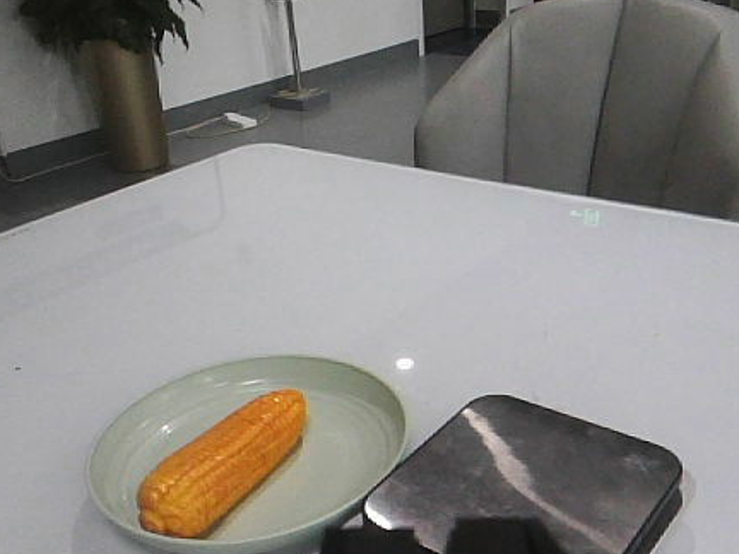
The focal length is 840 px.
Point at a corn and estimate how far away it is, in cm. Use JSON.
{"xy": [207, 476], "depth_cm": 47.4}
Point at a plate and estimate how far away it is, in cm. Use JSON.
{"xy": [356, 424], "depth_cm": 56.7}
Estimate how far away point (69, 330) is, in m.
0.730
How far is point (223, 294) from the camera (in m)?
0.778
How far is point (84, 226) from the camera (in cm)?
94.9
